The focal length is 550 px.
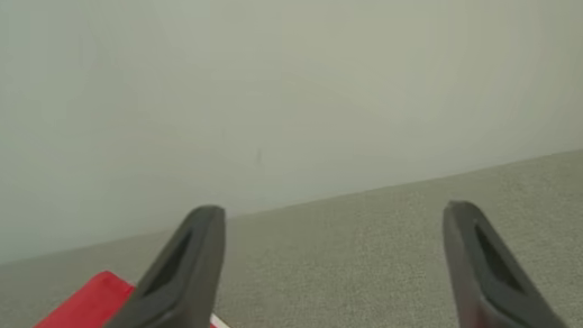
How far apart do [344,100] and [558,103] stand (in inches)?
9.22

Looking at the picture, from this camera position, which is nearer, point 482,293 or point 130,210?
point 482,293

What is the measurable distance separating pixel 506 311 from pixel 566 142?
1.903 ft

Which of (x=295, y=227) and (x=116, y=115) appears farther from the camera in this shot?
(x=116, y=115)

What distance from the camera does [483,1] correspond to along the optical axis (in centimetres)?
54.1

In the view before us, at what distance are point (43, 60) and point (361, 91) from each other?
334 millimetres

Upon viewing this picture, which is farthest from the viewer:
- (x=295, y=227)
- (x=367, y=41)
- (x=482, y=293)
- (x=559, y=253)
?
(x=367, y=41)

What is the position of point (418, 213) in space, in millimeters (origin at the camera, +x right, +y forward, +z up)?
(98, 415, -39)

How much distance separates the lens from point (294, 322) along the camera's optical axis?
1.068 ft

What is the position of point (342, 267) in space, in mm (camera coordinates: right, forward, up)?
(34, 367, -70)

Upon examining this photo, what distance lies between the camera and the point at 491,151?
602mm

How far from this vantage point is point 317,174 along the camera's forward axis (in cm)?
63.0

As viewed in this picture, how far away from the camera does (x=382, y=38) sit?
1.853ft

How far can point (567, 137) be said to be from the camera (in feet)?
1.928

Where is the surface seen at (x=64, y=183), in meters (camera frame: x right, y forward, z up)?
(-0.255, 0.657, -0.023)

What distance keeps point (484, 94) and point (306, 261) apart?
0.309 meters

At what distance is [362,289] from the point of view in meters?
0.340

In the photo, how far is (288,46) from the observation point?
0.576 metres

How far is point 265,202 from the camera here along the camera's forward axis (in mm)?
648

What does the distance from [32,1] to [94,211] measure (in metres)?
0.238

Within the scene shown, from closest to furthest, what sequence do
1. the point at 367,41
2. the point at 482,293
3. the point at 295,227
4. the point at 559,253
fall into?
the point at 482,293
the point at 559,253
the point at 295,227
the point at 367,41

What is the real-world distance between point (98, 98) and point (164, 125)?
0.074 metres

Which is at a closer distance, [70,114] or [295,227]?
[295,227]
